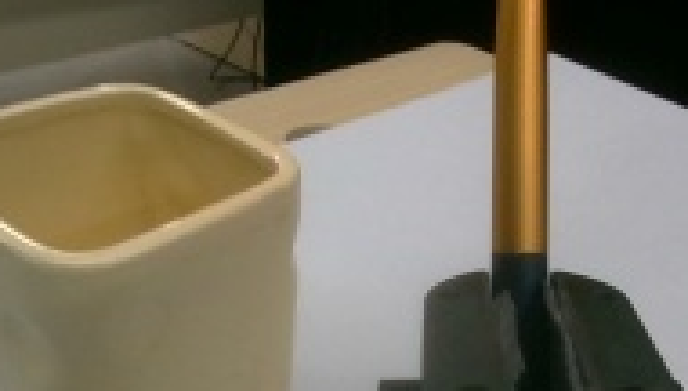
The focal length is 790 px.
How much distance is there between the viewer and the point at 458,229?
16.33 inches

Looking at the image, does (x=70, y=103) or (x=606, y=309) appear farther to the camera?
(x=70, y=103)

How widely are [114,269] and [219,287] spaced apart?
0.034 m

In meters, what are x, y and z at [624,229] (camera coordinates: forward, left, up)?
(0.430, -0.159, -0.019)

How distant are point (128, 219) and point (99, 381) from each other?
8.9 centimetres

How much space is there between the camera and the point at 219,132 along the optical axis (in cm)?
24.4

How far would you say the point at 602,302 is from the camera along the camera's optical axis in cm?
9.1

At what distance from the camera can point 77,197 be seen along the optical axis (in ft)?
0.862

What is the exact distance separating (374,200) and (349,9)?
44.75 inches

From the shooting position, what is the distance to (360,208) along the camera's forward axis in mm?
425

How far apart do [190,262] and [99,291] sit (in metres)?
0.023

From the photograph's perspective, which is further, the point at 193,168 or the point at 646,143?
the point at 646,143

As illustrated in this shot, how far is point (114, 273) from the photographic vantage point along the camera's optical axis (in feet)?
0.601

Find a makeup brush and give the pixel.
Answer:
[516,110]

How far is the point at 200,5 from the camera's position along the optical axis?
72.69 inches

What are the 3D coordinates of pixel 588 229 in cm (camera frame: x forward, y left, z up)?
(42.7, -13.7, -1.9)

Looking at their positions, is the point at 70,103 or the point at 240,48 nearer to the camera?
the point at 70,103

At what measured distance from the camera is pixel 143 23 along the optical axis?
5.739 ft
